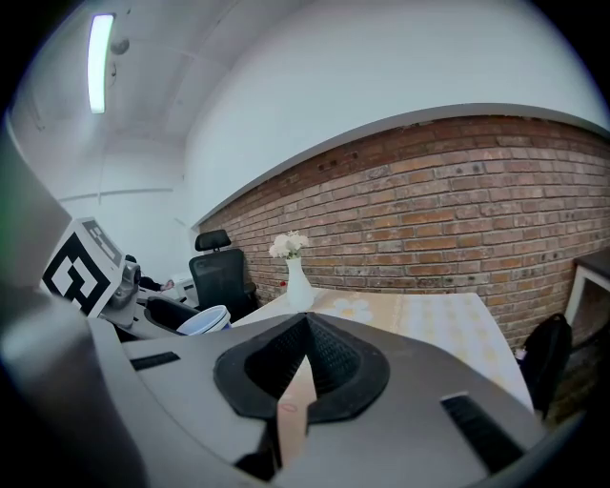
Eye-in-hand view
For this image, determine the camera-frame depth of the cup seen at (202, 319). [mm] 161 mm
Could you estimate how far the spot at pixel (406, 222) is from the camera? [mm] 564 mm
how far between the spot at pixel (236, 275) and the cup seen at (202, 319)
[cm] 116.3 cm
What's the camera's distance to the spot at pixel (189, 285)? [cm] 138.5 cm
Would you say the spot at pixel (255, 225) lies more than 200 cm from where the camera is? no
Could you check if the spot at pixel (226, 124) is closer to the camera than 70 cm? no
